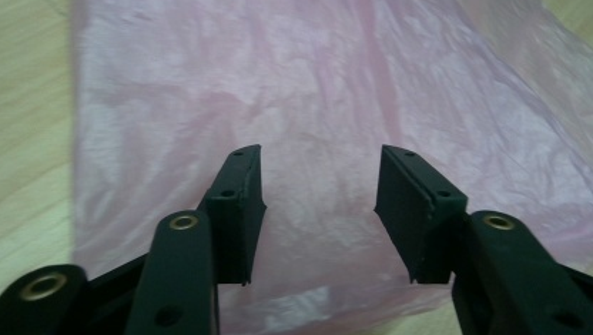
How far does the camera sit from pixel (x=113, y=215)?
4.2 inches
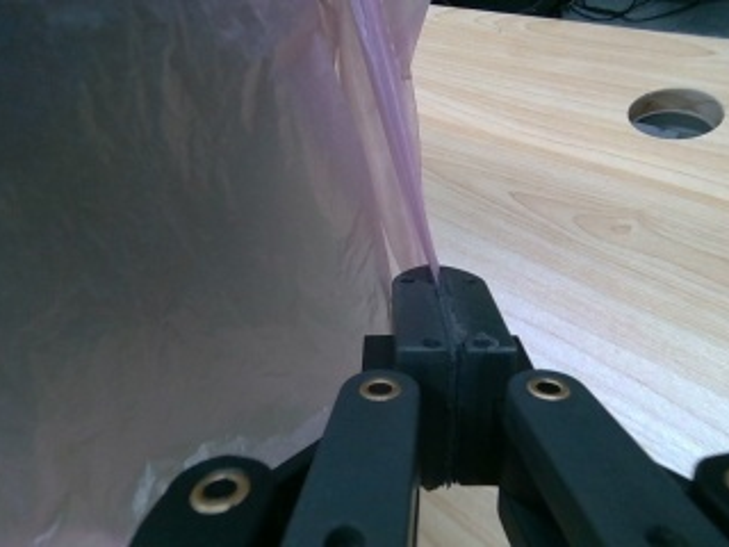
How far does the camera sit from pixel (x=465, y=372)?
3.1 inches
